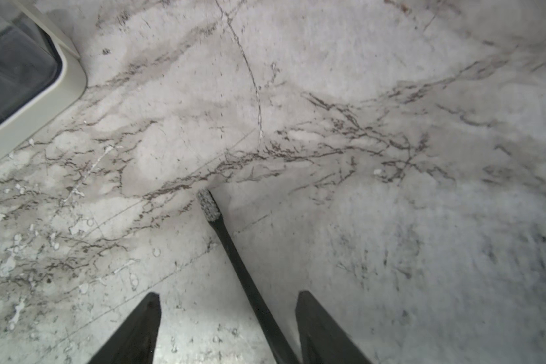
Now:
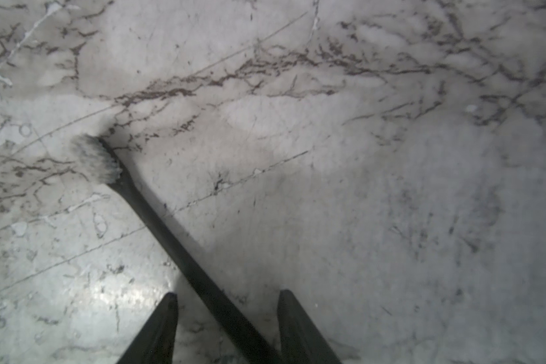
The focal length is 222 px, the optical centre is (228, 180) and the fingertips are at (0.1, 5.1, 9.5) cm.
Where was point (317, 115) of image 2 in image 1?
[270, 190]
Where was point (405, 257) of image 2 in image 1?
[353, 287]
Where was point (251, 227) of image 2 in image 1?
[234, 273]
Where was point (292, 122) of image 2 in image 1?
[254, 196]
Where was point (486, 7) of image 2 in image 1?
[370, 107]
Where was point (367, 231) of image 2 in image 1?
[319, 269]
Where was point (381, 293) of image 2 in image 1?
[340, 319]
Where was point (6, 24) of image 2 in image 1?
[82, 162]
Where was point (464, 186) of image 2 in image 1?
[387, 227]
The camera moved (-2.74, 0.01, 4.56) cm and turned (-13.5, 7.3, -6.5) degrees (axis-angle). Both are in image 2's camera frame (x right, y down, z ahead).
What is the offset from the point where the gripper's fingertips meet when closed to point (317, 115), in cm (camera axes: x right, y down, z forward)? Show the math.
In image 1: (270, 190)
Lens distortion: small
Without the rotation = (270, 190) rotated by (13.5, -7.3, 6.5) degrees = (243, 141)
Shift in x = 243 − 317 = -74 px
Pixels from centre = 243 − 228 = 15 px
Depth = (focal length × move right − pixels from centre × move ahead) ÷ shift = (222 × (-2.74) − 15 × 4.56) ÷ (-74) = (-608.28 − 68.4) ÷ (-74) = -676.68 ÷ (-74) = 9.1 cm
Right of the camera ≈ 3.7 cm
Down from the camera ≈ -2.5 cm
From the fingertips = (right, down, depth) − fingertips = (3.7, -2.5, 9.1) − (0.1, 5.1, 9.5) = (3.6, -7.6, -0.4) cm
Between the fingers? no
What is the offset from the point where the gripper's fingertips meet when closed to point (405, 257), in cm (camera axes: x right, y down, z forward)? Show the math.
In image 1: (353, 287)
Lens distortion: small
Without the rotation = (353, 287) rotated by (13.5, -7.3, 6.5) degrees = (302, 234)
Shift in x = 302 − 405 = -103 px
Pixels from centre = 302 − 228 = 74 px
Depth = (focal length × move right − pixels from centre × move ahead) ÷ shift = (222 × (-2.74) − 74 × 4.56) ÷ (-103) = (-608.28 − 337.44) ÷ (-103) = -945.72 ÷ (-103) = 9.2 cm
Right of the camera ≈ 7.3 cm
Down from the camera ≈ 3.0 cm
From the fingertips = (right, down, depth) − fingertips = (7.3, 3.0, 9.2) − (0.1, 5.1, 9.5) = (7.2, -2.1, -0.3) cm
Between the fingers? no
